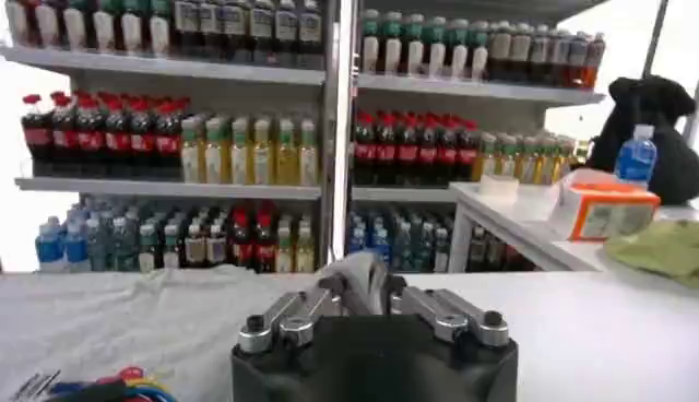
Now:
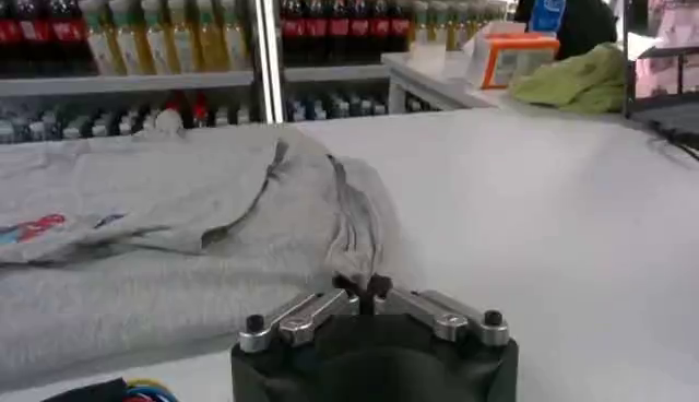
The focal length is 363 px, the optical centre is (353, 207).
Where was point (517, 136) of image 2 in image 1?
[653, 325]
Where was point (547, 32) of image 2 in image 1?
[637, 182]
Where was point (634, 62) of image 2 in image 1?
out of view
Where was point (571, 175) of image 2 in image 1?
out of view
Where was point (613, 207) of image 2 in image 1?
out of view
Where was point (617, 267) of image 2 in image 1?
out of view
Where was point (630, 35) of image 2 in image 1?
out of view
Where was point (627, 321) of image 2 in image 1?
out of view
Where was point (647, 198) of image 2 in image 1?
out of view
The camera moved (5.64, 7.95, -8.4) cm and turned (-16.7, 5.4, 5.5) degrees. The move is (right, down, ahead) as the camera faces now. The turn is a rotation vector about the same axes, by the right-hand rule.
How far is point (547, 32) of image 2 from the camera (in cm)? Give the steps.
In image 1: (637, 182)
Lens distortion: small
With the camera's turn undone = (637, 182) rotated by (16.7, -5.4, -5.5) degrees = (595, 49)
Shift in x = 595 − 547 = 48 px
Pixels from centre = 595 − 353 = 242 px
Depth = (focal length × move right − pixels from centre × move ahead) ÷ shift = (363 × 5.64 − 242 × (-8.4)) ÷ 48 = (2047.32 − (-2032.8)) ÷ 48 = 4080.12 ÷ 48 = 85.0 cm
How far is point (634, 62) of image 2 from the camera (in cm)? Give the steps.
In image 1: out of view, so can't triangulate
Estimated depth ≈ 56.8 cm
